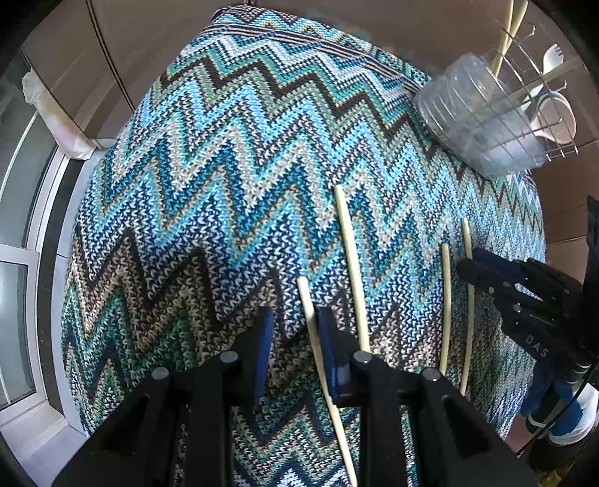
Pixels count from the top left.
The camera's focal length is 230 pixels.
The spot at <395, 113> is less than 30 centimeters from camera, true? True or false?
true

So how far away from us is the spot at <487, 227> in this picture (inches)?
approximately 6.9 inches

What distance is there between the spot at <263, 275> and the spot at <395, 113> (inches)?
approximately 6.8 inches

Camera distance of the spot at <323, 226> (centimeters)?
approximately 13.2 centimeters

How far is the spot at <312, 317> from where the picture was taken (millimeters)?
approximately 124 millimeters

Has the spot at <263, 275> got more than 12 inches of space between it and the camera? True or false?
false

